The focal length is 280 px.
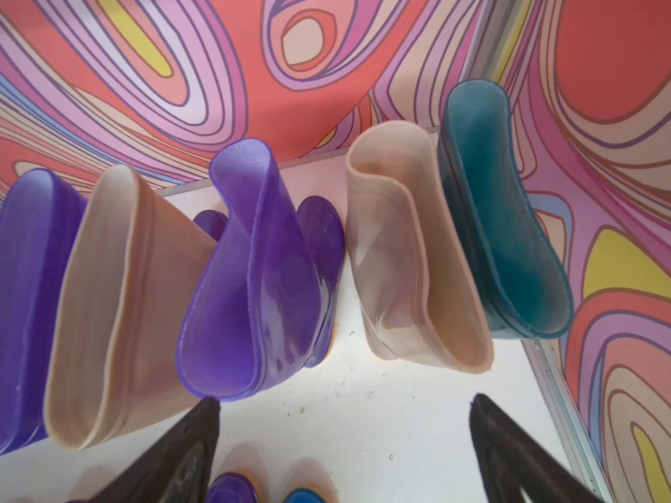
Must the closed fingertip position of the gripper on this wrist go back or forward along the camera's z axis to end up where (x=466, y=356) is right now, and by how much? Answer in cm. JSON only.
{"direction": "forward", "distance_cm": 5.0}

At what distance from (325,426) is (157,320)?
275mm

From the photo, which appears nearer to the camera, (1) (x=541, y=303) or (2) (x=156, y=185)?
(1) (x=541, y=303)

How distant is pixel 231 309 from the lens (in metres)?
0.187

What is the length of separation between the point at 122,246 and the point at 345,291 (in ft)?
0.973

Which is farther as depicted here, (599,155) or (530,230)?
(599,155)

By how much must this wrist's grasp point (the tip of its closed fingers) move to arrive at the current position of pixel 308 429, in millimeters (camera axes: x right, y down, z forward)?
(-41, 173, 286)

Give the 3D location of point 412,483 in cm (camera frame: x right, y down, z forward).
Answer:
(9.6, 26.8, 34.6)

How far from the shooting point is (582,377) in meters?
0.357

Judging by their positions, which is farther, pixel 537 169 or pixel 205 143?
pixel 205 143

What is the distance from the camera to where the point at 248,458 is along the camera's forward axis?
37.8 centimetres

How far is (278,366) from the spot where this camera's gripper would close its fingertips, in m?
0.105

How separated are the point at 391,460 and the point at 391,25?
54.0 centimetres

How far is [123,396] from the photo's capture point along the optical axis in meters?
0.168

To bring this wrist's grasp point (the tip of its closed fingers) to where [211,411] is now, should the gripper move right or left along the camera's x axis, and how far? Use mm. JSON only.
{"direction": "left", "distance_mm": 41}

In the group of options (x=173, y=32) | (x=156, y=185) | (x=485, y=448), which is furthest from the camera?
(x=156, y=185)

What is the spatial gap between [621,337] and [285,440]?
41.1 centimetres

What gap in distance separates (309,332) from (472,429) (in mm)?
193

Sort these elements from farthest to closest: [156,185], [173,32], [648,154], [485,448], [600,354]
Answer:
[156,185] > [173,32] > [600,354] > [648,154] > [485,448]

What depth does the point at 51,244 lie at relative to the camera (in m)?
0.200

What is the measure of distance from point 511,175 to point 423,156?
2.25 inches

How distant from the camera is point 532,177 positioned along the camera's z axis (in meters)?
0.387

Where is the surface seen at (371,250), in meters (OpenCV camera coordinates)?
(0.032, -0.001, 0.247)

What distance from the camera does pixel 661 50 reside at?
0.686ft

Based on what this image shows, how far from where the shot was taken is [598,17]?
0.253 m

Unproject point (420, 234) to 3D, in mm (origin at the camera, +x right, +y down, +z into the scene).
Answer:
(51, -10, 167)

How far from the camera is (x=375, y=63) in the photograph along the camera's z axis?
1.403ft
